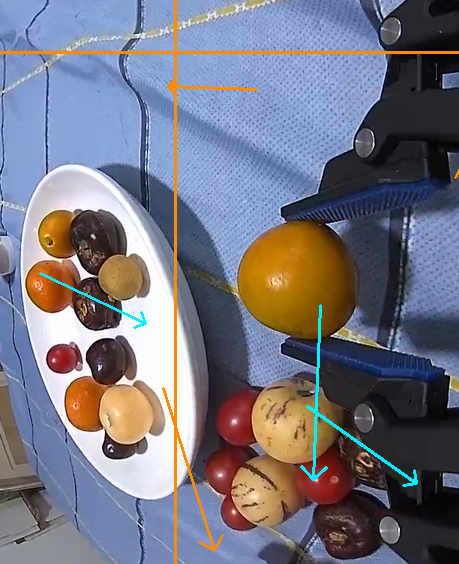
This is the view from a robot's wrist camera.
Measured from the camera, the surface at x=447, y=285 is 13cm away.
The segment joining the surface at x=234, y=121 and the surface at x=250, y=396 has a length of 14cm.
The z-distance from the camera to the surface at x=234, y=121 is 17cm.
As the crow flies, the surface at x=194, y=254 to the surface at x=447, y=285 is 14cm.
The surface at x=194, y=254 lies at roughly 22cm from the camera.
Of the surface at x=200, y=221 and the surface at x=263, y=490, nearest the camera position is the surface at x=263, y=490.
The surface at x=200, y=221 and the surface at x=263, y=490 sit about 15cm from each other.
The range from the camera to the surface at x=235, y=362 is 21cm.
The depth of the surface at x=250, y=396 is 19cm.
